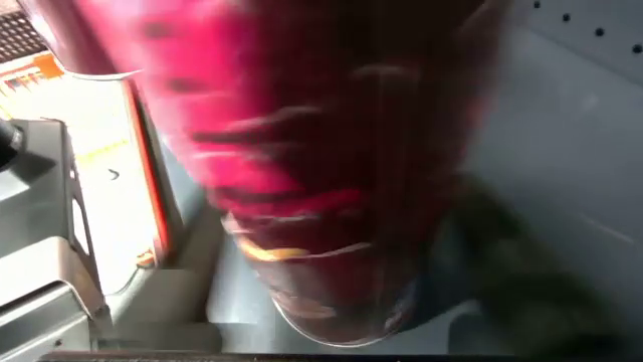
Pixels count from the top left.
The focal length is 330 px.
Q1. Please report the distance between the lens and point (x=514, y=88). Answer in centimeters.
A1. 22.8 cm.

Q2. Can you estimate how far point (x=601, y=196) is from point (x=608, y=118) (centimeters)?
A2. 6.4 cm.

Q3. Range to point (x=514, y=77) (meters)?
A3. 0.235 m.

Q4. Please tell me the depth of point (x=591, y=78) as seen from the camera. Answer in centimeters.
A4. 22.2 cm.

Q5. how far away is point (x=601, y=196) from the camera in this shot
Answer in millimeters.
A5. 177 mm.

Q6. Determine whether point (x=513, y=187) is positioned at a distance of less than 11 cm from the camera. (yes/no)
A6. No.

